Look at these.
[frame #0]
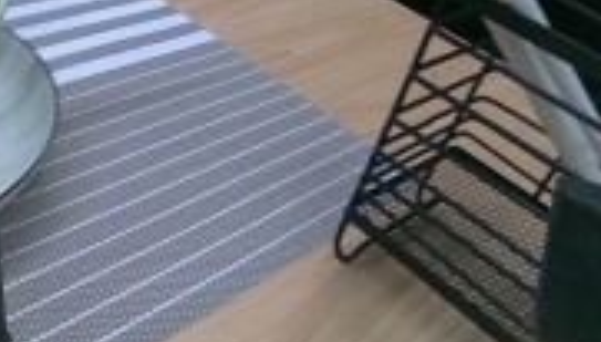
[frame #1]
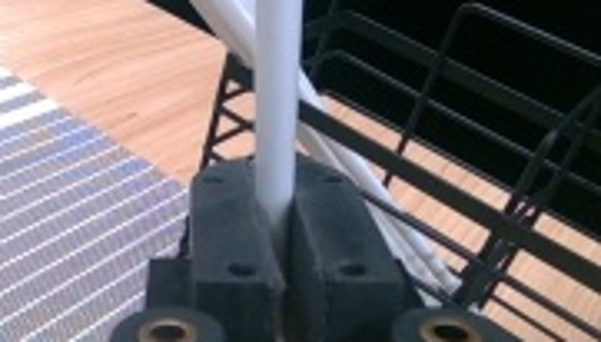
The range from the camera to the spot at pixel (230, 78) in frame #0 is 39.9 cm.
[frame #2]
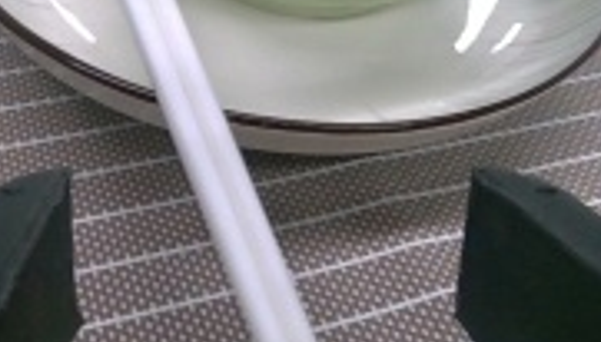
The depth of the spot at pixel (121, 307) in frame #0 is 25.4 cm.
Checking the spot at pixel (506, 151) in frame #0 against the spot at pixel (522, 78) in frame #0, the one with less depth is the spot at pixel (522, 78) in frame #0.
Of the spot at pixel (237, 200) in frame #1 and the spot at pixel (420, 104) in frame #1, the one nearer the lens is the spot at pixel (237, 200) in frame #1.
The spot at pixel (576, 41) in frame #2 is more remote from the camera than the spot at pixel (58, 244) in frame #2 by 9.4 cm.
